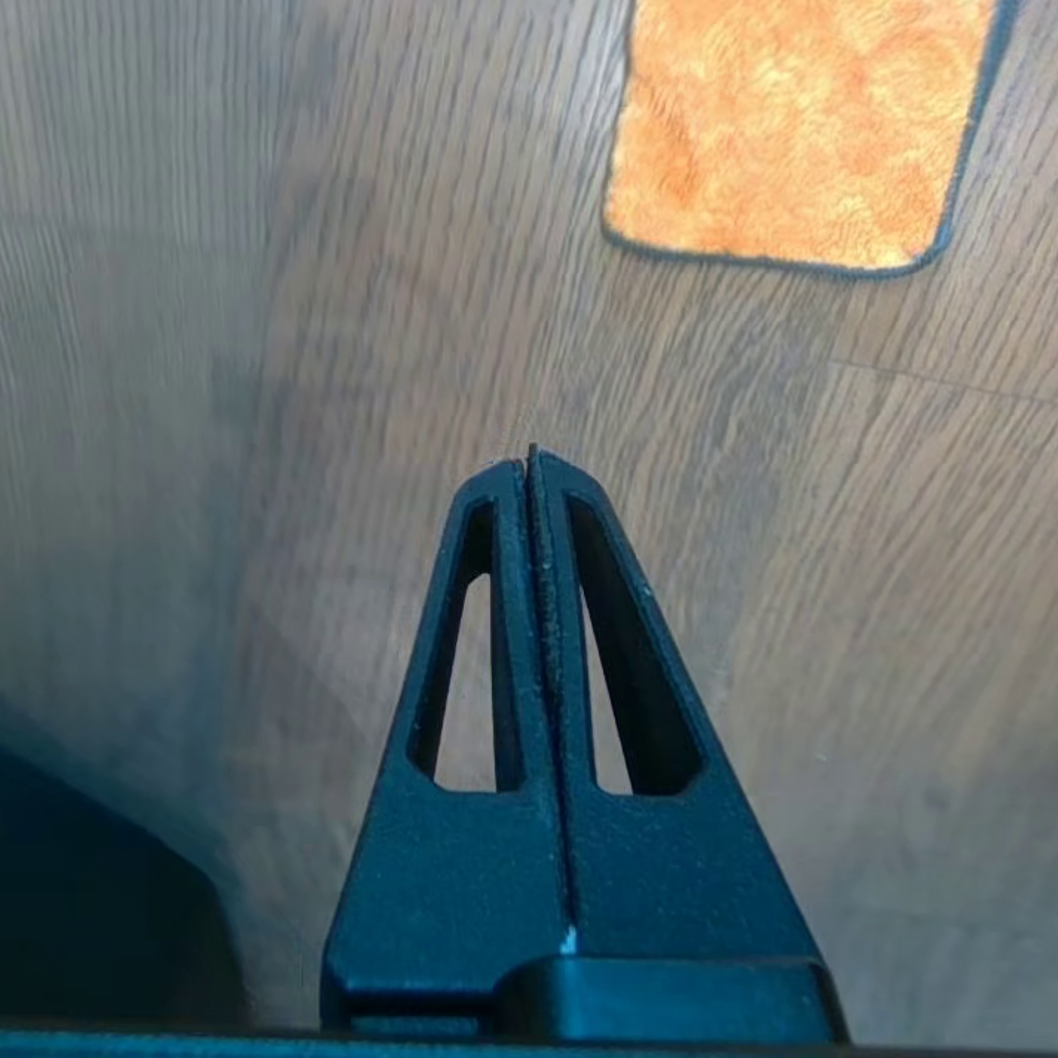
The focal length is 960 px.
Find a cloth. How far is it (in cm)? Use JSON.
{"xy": [801, 124], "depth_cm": 36.5}
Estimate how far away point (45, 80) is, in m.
0.379
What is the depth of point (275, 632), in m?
0.482
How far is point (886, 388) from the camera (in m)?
0.414
